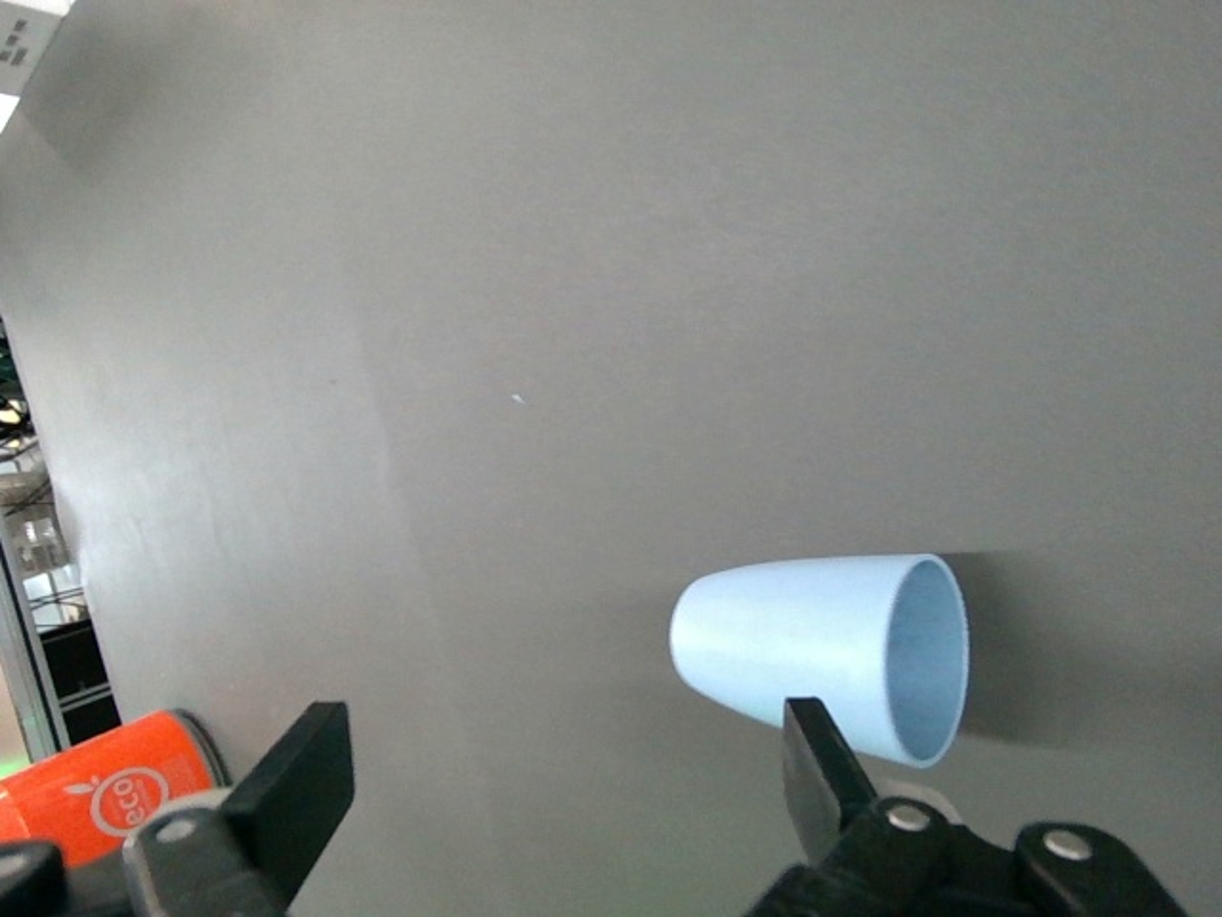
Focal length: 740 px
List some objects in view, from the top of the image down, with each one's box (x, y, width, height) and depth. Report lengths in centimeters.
light blue plastic cup: [670, 554, 298, 212]; 25.2 cm
orange can: [0, 711, 223, 156]; 72.4 cm

